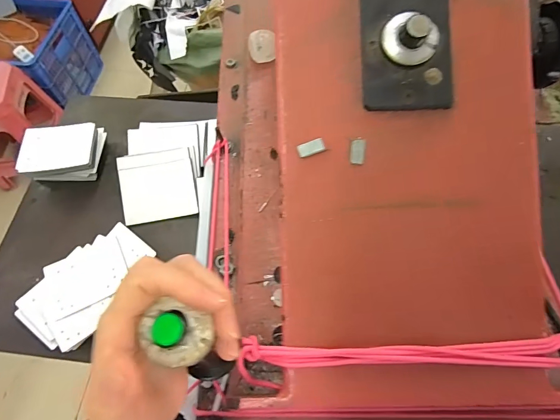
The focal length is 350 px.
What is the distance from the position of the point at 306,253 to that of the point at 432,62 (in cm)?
18.2

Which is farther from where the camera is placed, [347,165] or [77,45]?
[77,45]

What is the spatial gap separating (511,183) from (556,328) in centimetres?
16.6

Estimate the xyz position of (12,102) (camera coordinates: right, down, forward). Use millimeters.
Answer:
(-1054, -426, 1319)

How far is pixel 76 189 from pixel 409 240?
483 mm

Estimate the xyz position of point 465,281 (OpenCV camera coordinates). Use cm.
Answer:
(14.5, 5.6, 28.9)

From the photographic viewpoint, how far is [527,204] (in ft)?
0.956

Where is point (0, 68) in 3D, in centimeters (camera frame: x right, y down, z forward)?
(-109.1, -55.1, 129.6)

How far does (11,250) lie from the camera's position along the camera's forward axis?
1.609 ft

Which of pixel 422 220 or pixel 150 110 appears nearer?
pixel 422 220

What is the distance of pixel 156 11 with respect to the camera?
3.398 ft

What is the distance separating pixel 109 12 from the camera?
99.5cm

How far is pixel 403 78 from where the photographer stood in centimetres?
27.9

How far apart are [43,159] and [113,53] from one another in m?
1.801

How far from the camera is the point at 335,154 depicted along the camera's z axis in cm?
28.4

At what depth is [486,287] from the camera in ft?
0.942

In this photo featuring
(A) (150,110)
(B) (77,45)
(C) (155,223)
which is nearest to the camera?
(C) (155,223)

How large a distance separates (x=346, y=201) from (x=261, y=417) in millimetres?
207

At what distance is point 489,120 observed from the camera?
288mm

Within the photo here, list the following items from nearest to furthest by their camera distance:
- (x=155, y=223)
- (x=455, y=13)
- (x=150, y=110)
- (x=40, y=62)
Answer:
(x=455, y=13), (x=155, y=223), (x=150, y=110), (x=40, y=62)

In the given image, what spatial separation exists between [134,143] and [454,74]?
1.419ft

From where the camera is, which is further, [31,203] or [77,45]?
[77,45]

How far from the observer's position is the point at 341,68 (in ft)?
0.929
